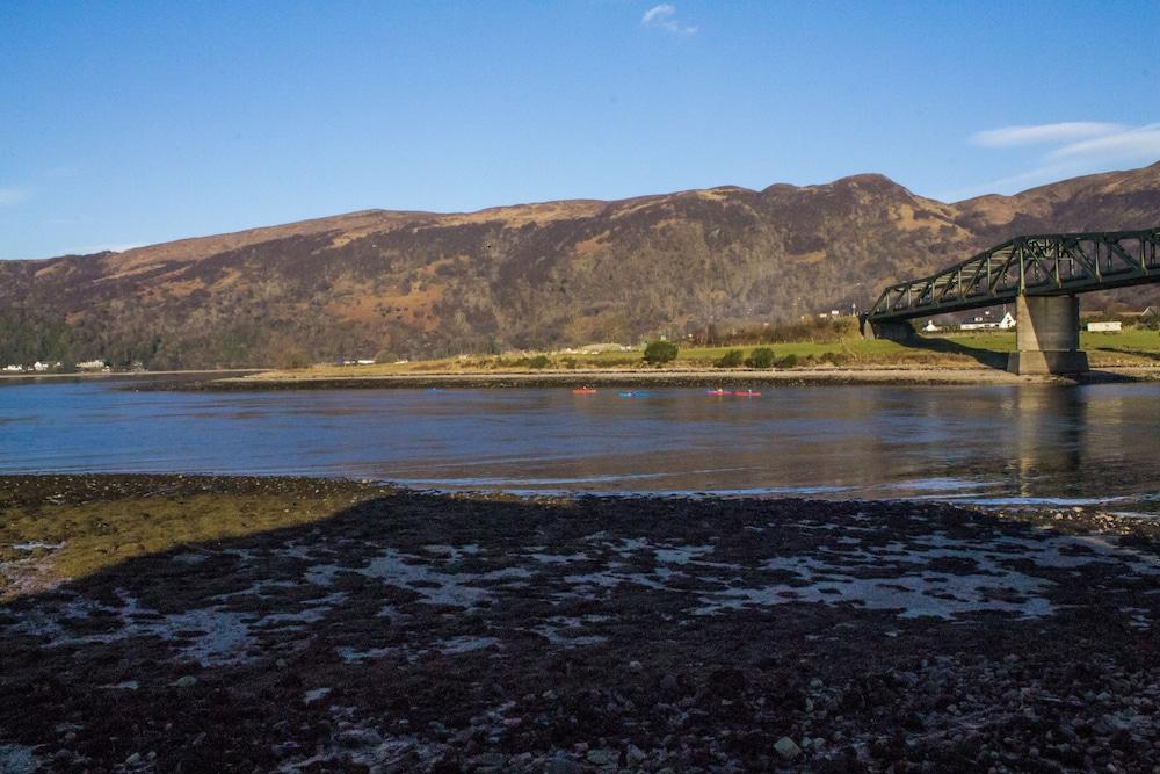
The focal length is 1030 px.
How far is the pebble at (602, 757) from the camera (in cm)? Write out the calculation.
Edges: (583, 756), (619, 760)
Real size ~ 31.7 cm
Size in pixels = sqrt((619 - 583)**2 + (760 - 756)**2) = 36 px
Depth = focal length * real size / size in pixels = 1030 * 31.7 / 36 = 907.0 cm
